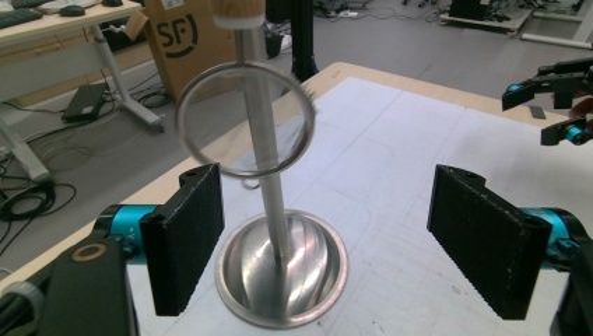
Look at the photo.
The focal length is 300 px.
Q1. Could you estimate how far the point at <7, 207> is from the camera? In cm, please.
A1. Around 127.2 centimeters.

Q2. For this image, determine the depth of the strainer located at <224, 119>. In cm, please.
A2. Around 170.5 centimeters.

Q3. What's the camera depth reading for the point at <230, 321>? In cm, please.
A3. Around 29.6 centimeters.

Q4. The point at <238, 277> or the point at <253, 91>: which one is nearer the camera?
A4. The point at <253, 91>.

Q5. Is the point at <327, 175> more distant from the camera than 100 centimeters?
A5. No.

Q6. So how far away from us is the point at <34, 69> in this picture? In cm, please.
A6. Around 147.5 centimeters.

